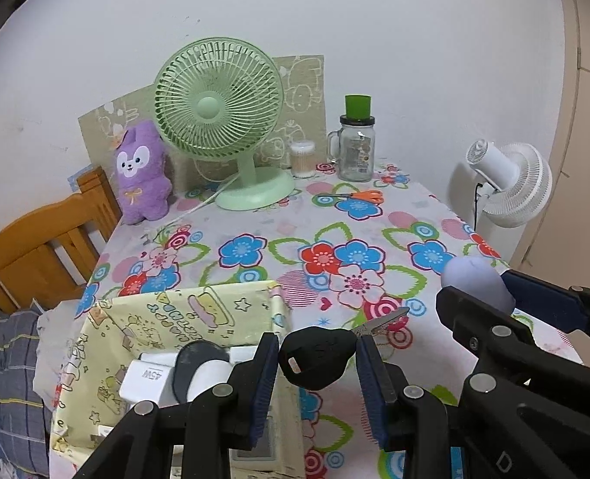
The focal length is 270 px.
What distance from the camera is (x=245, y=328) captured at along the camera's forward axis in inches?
9.05

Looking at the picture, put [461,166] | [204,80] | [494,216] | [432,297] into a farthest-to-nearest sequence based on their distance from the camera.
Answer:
1. [461,166]
2. [494,216]
3. [204,80]
4. [432,297]

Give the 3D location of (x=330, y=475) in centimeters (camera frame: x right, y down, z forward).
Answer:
(2.6, 19.3, 15.4)

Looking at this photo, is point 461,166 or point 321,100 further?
point 461,166

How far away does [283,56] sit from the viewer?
497 mm

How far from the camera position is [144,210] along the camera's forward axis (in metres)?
0.508

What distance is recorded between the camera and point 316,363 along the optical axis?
110 millimetres

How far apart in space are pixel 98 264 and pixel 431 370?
58.4 cm

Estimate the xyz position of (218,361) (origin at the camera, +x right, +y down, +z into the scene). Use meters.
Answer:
(-0.069, 0.104, 0.208)

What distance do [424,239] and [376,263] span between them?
0.343 feet

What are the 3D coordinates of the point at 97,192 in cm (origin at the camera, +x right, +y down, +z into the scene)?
(-48.2, -13.1, 51.3)

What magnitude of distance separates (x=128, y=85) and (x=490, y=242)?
1472 mm

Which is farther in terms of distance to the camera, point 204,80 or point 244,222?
point 244,222

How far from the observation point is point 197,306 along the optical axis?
0.215 metres

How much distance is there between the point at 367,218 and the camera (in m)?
0.441

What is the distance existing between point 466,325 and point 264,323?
0.584 feet

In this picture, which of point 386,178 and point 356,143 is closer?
point 356,143

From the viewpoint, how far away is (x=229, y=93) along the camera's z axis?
0.336m

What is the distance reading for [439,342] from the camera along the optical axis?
0.243 metres

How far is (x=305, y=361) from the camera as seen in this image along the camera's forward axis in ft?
0.368

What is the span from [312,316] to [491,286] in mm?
214

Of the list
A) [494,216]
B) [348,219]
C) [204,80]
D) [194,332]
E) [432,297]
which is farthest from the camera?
[494,216]

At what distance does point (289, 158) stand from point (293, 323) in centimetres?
41.9
